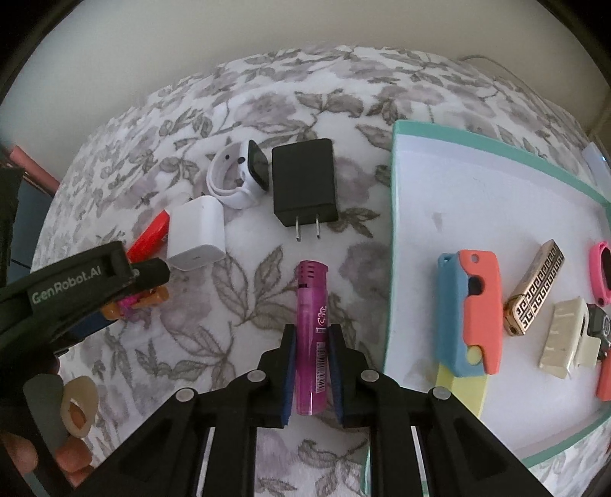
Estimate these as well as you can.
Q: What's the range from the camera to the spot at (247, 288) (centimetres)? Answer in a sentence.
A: The estimated depth of the spot at (247, 288) from the camera is 15.4 centimeters.
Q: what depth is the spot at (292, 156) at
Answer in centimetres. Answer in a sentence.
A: From where the picture was taken, the spot at (292, 156) is about 14.2 centimeters away.
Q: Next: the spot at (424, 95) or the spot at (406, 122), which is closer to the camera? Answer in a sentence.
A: Comparing the spot at (424, 95) and the spot at (406, 122), the smaller distance from the camera belongs to the spot at (406, 122).
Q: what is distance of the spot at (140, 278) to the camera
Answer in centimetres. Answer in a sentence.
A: Along the camera's viewing axis, the spot at (140, 278) is 11.3 centimeters out.
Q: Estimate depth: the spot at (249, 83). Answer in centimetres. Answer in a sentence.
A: Seen from the camera, the spot at (249, 83) lies at a depth of 23.3 centimeters.
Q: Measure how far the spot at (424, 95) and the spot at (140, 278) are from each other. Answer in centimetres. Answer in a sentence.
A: The spot at (424, 95) and the spot at (140, 278) sit about 29.8 centimeters from each other.
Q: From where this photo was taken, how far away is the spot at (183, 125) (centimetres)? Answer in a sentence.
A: Looking through the camera, the spot at (183, 125) is about 23.3 centimeters away.
